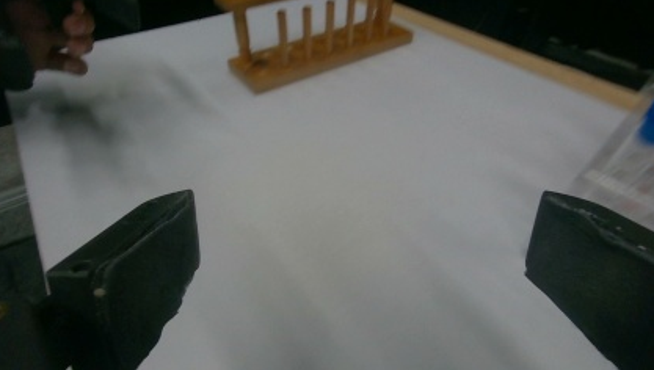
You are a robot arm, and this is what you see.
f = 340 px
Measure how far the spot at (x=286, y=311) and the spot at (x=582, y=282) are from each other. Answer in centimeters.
15.9 cm

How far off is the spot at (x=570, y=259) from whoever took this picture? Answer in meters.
0.075 m

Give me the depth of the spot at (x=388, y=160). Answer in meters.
0.295 m

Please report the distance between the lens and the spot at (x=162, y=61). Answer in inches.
16.6 in

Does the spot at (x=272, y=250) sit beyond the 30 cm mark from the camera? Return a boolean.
False

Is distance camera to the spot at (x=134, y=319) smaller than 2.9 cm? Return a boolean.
False

